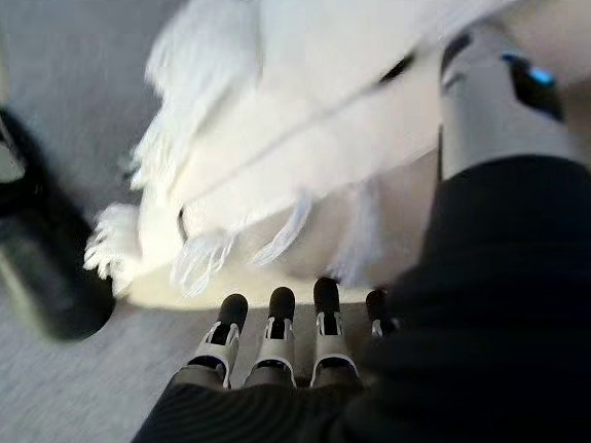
> Depth of the spot at (144, 54) minus depth of the spot at (62, 265)? Tell me briefly.
By about 44 millimeters.
> What's the depth to the spot at (30, 290)? Tell me briefly.
225 millimeters.
> Please determine how far apart the spot at (144, 54) and the spot at (30, 290) are. Tell me briefly.
Somewhere around 208 millimeters.
